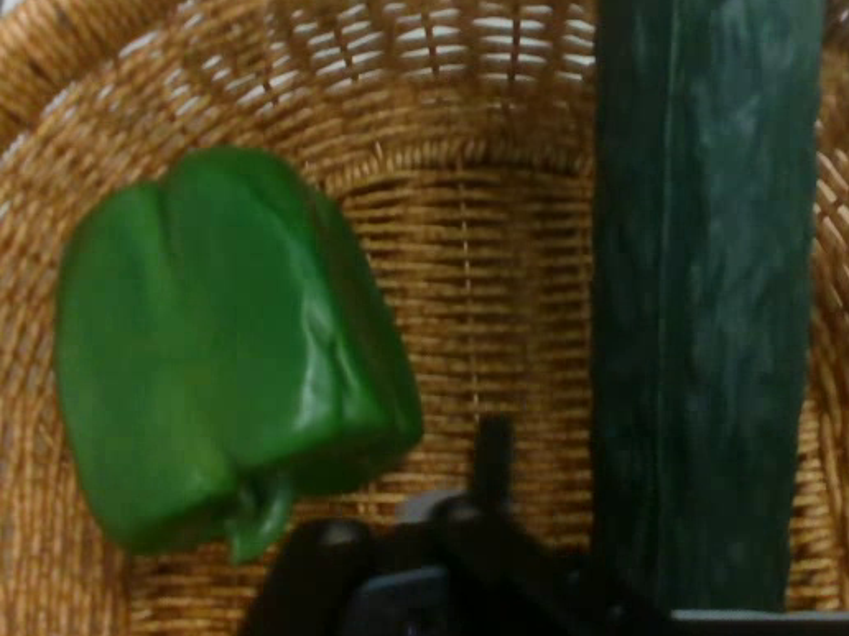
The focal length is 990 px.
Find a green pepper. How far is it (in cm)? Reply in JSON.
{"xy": [221, 347], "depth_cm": 19.8}
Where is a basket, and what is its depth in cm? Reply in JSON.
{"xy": [461, 48], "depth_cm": 25.8}
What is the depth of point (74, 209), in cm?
24.6
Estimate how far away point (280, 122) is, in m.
0.27
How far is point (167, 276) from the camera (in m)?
0.20
